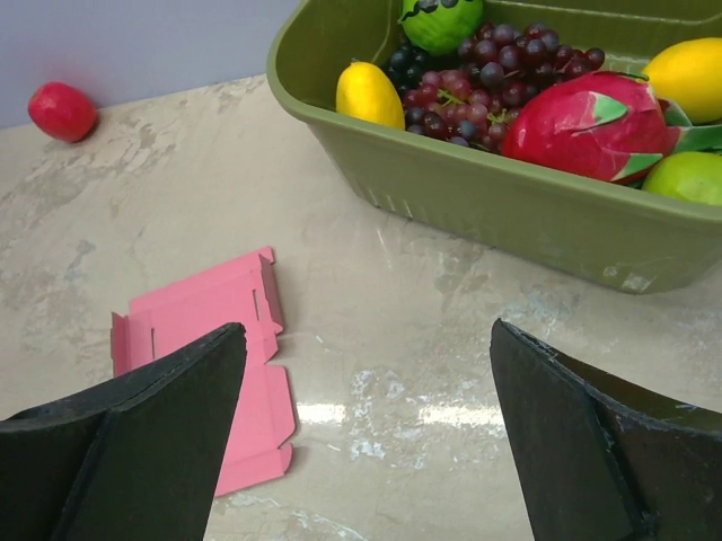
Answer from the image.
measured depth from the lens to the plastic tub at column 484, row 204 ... 321 millimeters.
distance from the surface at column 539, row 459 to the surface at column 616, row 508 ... 33 millimeters.
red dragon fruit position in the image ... column 587, row 123
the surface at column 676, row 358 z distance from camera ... 340 millimeters.
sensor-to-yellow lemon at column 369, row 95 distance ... 364 millimeters.
